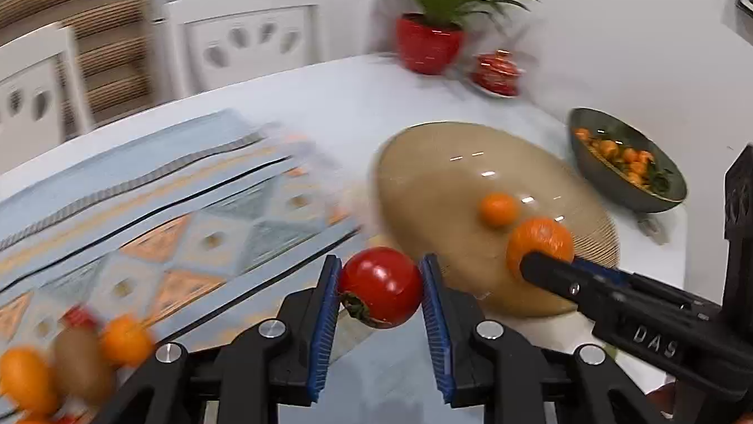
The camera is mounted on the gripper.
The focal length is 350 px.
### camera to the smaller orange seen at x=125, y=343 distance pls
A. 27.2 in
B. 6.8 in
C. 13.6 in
B

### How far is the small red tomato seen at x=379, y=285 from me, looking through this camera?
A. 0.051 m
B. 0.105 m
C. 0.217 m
B

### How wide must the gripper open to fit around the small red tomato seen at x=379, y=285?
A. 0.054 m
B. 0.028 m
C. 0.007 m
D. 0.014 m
B

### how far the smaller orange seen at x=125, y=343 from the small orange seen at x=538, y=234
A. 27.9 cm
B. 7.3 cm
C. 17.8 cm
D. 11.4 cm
A

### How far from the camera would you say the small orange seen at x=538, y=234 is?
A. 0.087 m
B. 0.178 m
B

